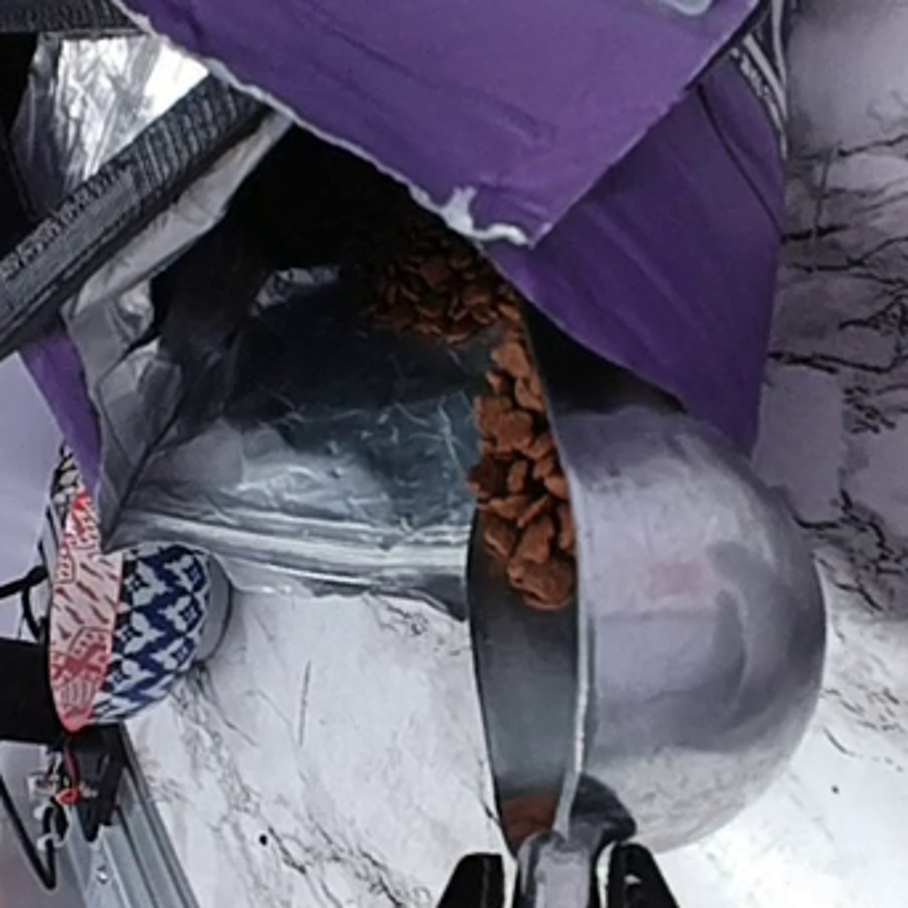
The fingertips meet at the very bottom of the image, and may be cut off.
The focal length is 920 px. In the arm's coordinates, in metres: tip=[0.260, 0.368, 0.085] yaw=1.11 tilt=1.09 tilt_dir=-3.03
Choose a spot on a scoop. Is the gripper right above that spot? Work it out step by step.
Scoop: at (649, 707)
Going straight down, the gripper lands at: (867, 835)
Gap right in the picture ≈ 0.018 m (measured in the arm's xy plane; from this camera angle, the point appears left of the landing spot)
Gap up in the picture ≈ 0.019 m
Picture right, in the arm's axes = (cos(yaw), sin(yaw)) = (cos(1.11), sin(1.11)) = (0.445, 0.896)
Picture up, in the arm's axes = (-sin(yaw), cos(yaw)) = (-0.896, 0.445)
Move = gap right × picture right + gap up × picture up = 0.018 × (0.445, 0.896) + 0.019 × (-0.896, 0.445) = (-0.009, 0.025) m
Goal = tip + move = (0.260, 0.368) + (-0.009, 0.025) = (0.251, 0.393) m
Length of the move = √((-0.009)² + 0.025²) = 0.027 m
Lined up (within 0.02 m)? 0.027 ≥ 0.02, so no
